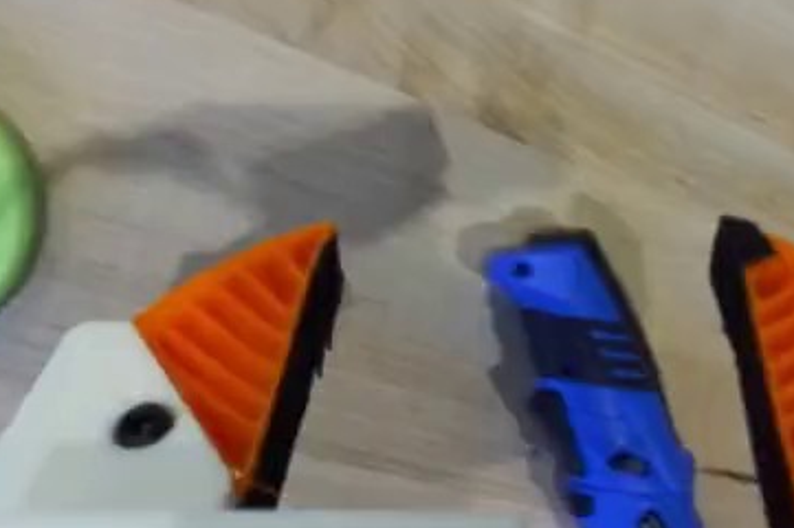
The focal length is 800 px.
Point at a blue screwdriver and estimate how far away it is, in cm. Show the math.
Position in the image: (599, 434)
Edge pixels: (553, 457), (668, 413)
Size in pixels = √((668 − 553)² + (457 − 413)²) = 123 px
Actual size ≈ 4.6 cm
Distance = focal length × actual size / size in pixels = 800 × 4.6 / 123 = 29.9 cm
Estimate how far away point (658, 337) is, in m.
0.344
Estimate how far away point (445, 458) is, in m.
0.310
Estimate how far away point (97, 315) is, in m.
0.264
